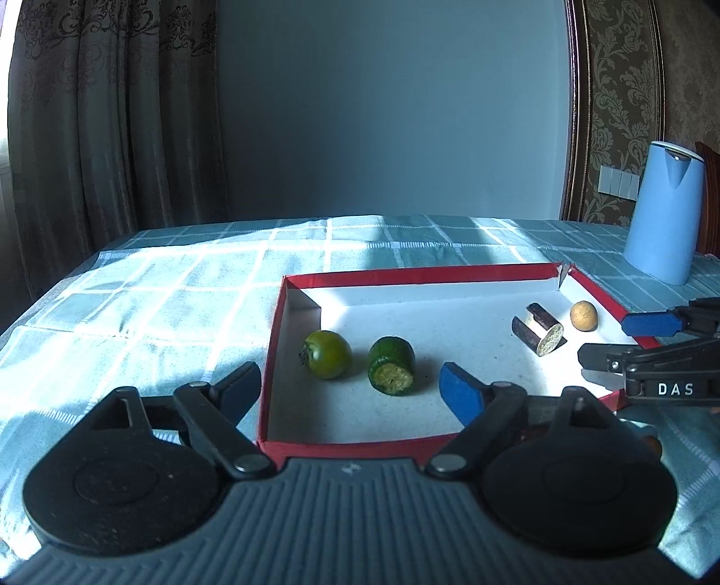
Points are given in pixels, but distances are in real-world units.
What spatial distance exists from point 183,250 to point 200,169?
81.5 centimetres

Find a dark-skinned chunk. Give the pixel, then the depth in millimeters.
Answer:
(538, 329), 245 millimeters

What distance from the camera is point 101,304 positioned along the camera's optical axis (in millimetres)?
321

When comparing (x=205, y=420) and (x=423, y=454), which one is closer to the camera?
(x=205, y=420)

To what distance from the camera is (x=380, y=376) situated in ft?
0.708

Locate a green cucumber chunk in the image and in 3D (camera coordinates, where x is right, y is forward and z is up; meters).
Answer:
(391, 372), at (0.026, 0.214, -0.057)

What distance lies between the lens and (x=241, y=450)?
64 millimetres

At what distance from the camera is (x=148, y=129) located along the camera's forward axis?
74.8cm

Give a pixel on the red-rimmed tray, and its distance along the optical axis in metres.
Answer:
(450,270), 0.328 metres

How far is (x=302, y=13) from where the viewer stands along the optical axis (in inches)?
34.68

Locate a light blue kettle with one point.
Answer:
(663, 210)

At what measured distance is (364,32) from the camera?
0.888 meters

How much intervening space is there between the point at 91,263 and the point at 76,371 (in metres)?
0.305

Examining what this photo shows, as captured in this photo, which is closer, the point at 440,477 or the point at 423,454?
the point at 440,477

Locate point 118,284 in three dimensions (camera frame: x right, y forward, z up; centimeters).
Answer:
(-30.9, 36.9, 0.2)

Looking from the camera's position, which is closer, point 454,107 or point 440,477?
point 440,477

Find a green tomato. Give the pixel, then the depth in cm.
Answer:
[326, 354], 22.3 cm

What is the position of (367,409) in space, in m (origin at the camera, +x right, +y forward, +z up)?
(0.011, 0.209, -0.081)

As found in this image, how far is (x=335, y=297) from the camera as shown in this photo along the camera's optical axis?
1.056 ft

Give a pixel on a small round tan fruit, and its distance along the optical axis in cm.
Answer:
(583, 316), 26.8 cm

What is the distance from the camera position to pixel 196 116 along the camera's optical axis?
101.4cm

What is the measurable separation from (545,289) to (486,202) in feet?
2.678

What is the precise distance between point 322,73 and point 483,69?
0.537 metres
